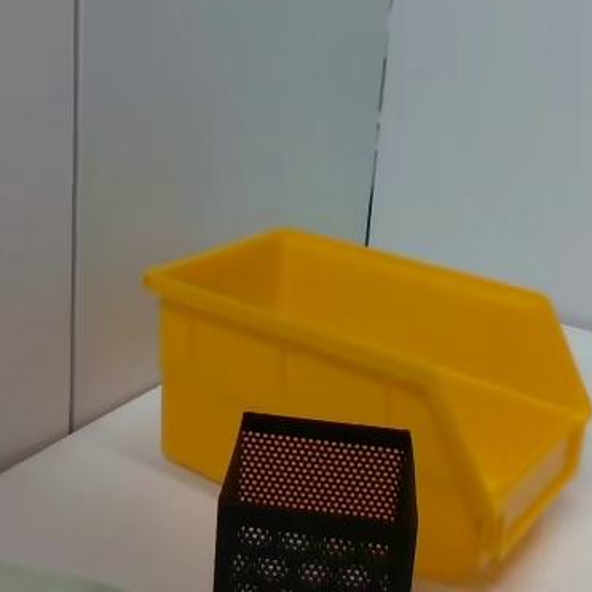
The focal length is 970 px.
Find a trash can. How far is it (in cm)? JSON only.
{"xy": [382, 361], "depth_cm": 46.2}
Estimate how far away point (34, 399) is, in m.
0.578
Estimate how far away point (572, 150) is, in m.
0.825
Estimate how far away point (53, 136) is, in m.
0.547
